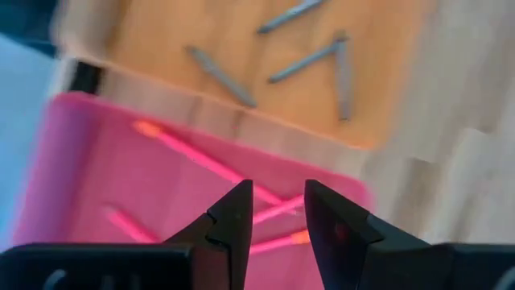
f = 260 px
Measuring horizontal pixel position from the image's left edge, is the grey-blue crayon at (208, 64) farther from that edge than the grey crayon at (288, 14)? no
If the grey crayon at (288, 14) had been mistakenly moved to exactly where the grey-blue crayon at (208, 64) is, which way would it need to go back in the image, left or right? right
